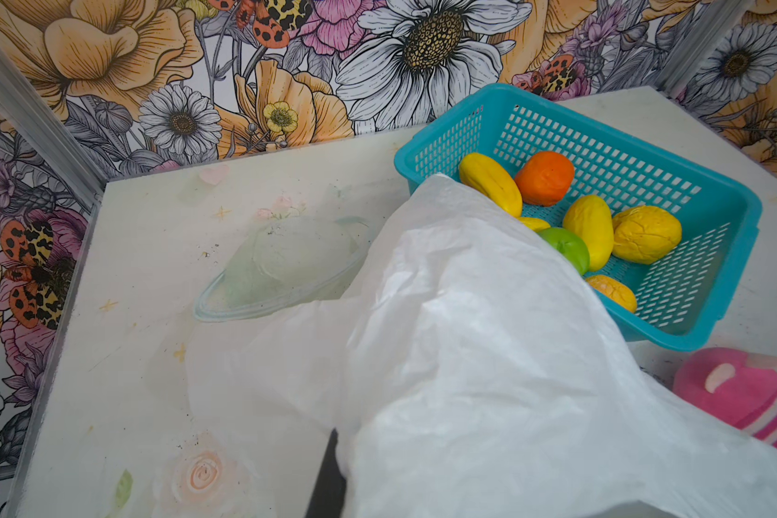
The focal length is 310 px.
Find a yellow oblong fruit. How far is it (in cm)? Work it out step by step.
Pixel: (483, 175)
Edges: (462, 160), (521, 200)
Size in the image = √((521 − 462)² + (200 − 160)²) = 71 px
Physical size ≈ 10.7 cm
Depth = focal length × physical size / size in the image = 310 × 10.7 / 71 = 46.7 cm
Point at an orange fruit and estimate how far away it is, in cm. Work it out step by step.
Pixel: (544, 178)
Edges: (526, 163), (564, 195)
Size in the image = √((564 − 526)² + (195 − 163)²) = 50 px
Physical size ≈ 6.9 cm
Depth = focal length × physical size / size in the image = 310 × 6.9 / 50 = 42.8 cm
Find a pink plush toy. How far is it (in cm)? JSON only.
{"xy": [711, 377], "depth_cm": 30.0}
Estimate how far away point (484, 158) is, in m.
0.489
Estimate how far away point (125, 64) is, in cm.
46.3
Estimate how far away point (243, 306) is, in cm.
42.2
